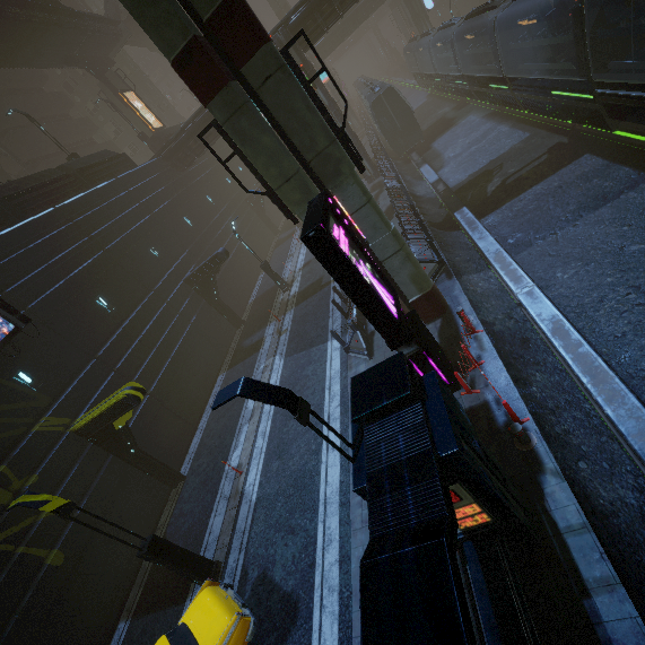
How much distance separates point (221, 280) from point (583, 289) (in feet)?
76.0

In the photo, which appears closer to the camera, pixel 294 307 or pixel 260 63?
pixel 260 63

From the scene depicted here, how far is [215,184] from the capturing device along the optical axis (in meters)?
35.5

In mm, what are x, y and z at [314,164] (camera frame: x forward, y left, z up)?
(9823, 194, 4240)

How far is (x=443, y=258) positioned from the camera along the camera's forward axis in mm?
14979

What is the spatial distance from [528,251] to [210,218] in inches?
1013

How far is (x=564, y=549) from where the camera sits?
19.7 ft

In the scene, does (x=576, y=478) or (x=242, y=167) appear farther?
(x=242, y=167)

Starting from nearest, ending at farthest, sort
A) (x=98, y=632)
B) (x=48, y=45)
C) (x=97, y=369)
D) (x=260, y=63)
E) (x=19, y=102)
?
(x=260, y=63) → (x=98, y=632) → (x=97, y=369) → (x=48, y=45) → (x=19, y=102)

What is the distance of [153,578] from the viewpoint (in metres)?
12.7

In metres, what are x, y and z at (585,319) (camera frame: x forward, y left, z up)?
(10.01, -7.47, 0.09)

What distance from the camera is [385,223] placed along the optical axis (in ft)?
35.2

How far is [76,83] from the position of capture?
46341 millimetres

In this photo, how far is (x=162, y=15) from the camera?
826 centimetres

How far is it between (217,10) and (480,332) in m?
10.4

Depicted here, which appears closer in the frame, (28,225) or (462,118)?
(28,225)

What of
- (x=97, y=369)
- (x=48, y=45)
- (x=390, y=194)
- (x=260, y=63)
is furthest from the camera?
(x=48, y=45)

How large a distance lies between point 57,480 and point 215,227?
2253 centimetres

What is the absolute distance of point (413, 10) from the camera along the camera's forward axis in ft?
154

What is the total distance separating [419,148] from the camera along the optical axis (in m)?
32.4

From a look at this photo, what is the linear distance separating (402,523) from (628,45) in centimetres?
1684

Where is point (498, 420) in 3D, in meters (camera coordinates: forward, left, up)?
(8.39, -4.19, -2.34)

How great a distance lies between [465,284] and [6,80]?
46865mm
